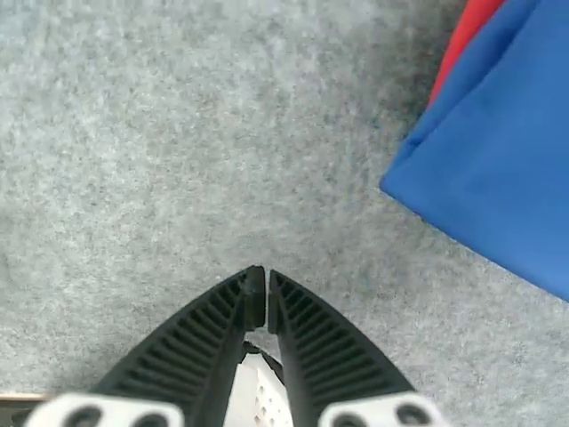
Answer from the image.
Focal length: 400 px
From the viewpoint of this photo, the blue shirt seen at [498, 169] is 15.9 cm away.
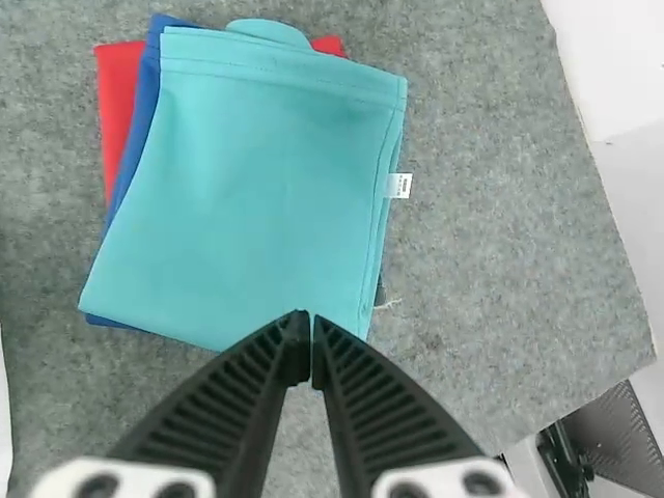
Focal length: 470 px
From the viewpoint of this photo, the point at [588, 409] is 101.3 cm away.
